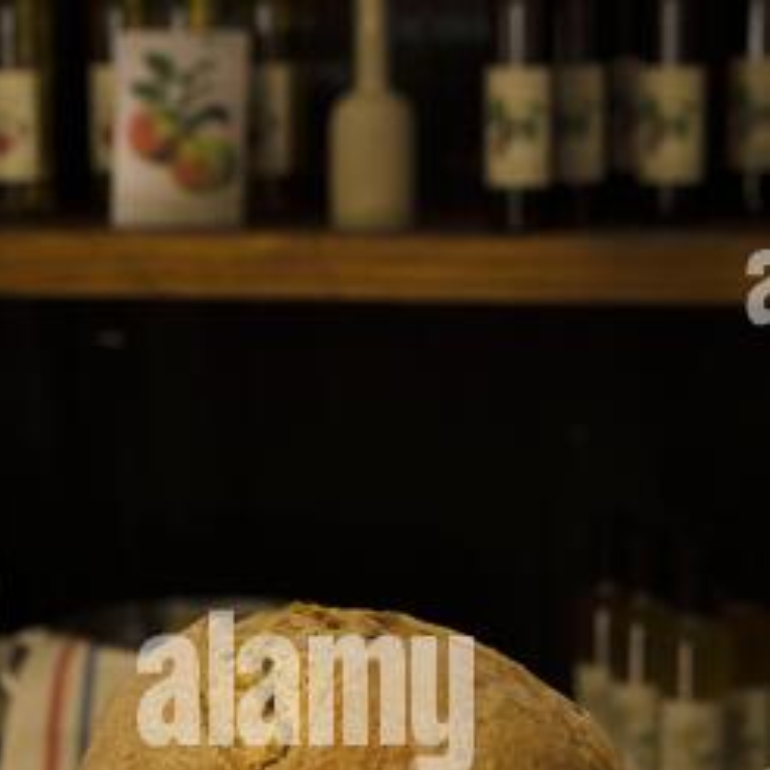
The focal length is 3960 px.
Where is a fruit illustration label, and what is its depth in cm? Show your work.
Location: (179, 129)
Endpoints: (176, 226), (185, 32)
Size in the image = sqrt((185 - 176)^2 + (226 - 32)^2) = 194 px
True size: about 14.5 cm
Distance from the camera = focal length * true size / size in the image = 3960 * 14.5 / 194 = 296.0 cm
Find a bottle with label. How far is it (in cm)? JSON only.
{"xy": [696, 718], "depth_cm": 301.9}
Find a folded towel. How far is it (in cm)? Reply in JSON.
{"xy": [51, 718], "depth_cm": 311.7}
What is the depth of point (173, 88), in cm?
296.4
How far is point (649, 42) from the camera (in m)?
3.02
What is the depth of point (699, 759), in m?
3.03
